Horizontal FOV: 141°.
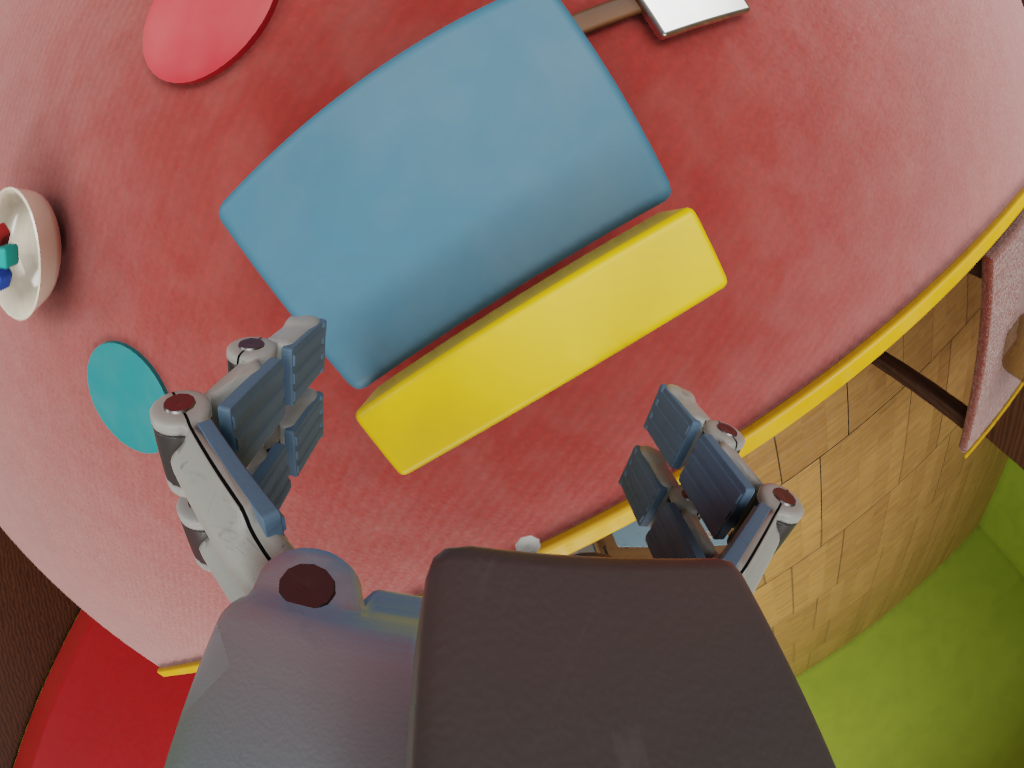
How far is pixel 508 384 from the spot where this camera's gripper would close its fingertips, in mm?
32

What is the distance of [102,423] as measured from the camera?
286mm

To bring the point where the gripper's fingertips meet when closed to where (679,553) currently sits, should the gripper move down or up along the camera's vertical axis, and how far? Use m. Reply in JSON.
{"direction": "down", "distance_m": 0.043}

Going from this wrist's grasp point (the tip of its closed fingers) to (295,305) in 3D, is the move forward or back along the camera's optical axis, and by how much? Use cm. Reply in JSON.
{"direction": "forward", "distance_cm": 3.9}

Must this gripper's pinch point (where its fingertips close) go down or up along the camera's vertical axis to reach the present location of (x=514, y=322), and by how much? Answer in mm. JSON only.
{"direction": "up", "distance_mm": 35}

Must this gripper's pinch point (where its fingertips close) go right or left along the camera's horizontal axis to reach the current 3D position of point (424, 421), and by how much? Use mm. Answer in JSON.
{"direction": "left", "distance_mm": 31}

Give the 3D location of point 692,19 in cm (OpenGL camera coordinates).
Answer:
(12.0, 24.1, -18.3)

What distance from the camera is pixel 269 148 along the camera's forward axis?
21.3cm

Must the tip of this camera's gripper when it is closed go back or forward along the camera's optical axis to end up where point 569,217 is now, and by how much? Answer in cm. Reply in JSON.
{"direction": "forward", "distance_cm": 3.3}

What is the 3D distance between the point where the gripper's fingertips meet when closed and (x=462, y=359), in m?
0.035

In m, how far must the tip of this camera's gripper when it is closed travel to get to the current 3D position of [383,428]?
0.064

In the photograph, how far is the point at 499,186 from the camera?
0.173 metres

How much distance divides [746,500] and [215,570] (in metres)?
0.133

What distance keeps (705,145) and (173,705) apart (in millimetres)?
2410

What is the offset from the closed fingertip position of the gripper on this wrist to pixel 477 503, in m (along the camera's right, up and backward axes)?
(-0.022, -0.098, -0.214)

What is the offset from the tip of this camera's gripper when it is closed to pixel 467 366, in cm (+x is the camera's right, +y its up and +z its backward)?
(-1.0, 1.7, -2.7)

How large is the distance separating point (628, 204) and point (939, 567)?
6.964m

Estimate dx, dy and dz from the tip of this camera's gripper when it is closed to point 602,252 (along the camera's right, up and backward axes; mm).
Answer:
(47, 66, -20)

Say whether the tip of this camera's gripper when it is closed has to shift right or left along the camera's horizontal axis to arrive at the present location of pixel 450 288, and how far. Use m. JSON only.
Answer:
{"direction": "left", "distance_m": 0.020}

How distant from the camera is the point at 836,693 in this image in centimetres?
301.3
